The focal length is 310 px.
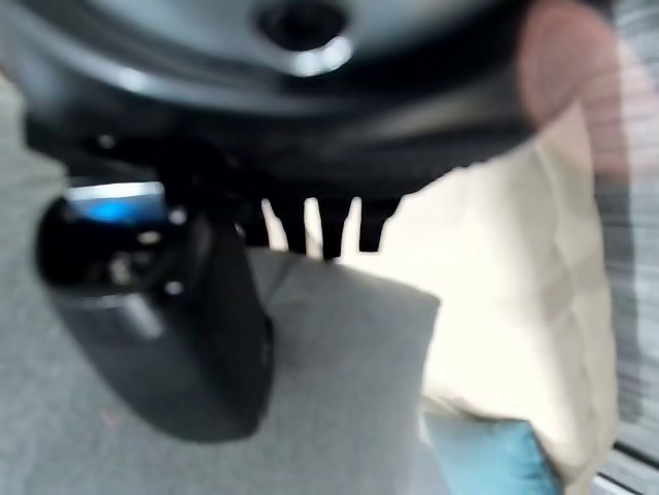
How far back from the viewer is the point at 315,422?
105 mm

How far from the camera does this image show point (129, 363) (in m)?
0.065

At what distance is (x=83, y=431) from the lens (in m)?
0.067

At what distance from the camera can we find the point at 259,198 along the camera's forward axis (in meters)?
0.078

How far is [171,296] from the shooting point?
0.196 feet

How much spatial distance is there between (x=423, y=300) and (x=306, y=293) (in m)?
0.058

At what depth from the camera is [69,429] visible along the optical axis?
0.064m

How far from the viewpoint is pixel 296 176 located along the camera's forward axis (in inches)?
2.72

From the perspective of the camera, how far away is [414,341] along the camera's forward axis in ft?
0.436

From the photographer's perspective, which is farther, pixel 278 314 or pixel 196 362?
pixel 278 314

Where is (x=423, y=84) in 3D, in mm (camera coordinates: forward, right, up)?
(47, 14, 26)

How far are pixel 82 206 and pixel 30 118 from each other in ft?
0.053

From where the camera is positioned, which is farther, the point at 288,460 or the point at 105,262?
the point at 288,460

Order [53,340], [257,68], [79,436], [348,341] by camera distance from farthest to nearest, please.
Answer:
[348,341] > [53,340] > [79,436] > [257,68]

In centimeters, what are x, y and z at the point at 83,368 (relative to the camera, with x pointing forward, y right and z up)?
(7.4, -5.8, -2.6)

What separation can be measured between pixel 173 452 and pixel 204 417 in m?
0.019

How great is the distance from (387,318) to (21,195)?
0.460 ft

